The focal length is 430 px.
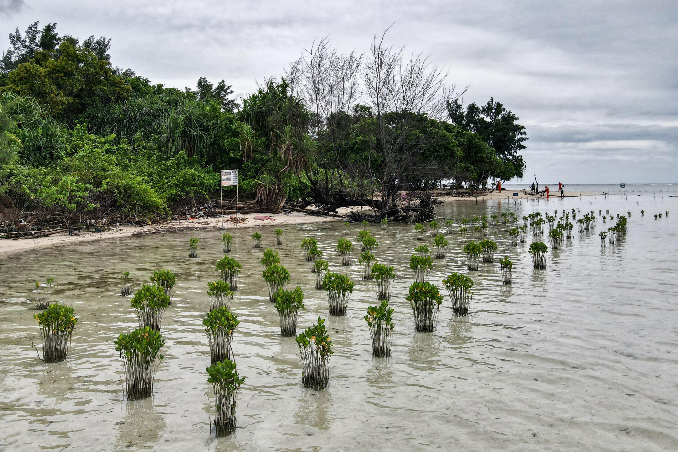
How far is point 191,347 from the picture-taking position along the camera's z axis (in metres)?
5.86

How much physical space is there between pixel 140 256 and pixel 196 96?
29.6 metres

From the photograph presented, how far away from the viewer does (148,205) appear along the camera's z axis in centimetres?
2016

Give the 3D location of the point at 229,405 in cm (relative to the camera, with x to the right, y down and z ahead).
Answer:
(-101, 164, 397)

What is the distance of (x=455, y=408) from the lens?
4328 mm

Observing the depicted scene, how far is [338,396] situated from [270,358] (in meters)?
1.30

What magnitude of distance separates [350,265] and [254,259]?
2831mm

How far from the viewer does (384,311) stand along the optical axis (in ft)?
18.5

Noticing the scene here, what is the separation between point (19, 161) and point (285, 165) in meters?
13.1

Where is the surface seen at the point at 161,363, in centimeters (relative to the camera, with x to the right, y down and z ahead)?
(-220, 170, 537)

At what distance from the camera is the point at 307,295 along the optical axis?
8.59 metres

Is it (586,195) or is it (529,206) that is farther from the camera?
(586,195)

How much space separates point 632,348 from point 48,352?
7.55 m

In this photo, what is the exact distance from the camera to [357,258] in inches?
506

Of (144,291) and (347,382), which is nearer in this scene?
(347,382)

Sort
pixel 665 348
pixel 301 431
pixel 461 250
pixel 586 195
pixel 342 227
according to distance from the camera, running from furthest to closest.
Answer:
pixel 586 195
pixel 342 227
pixel 461 250
pixel 665 348
pixel 301 431

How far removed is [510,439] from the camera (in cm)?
381

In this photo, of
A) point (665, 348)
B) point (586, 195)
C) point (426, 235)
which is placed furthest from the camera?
point (586, 195)

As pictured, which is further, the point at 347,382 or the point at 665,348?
the point at 665,348

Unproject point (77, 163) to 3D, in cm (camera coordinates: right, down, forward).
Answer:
(-1081, -257, 1789)

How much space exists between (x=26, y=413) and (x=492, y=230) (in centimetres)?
2020

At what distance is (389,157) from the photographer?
22594 millimetres

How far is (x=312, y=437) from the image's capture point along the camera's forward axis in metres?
3.84
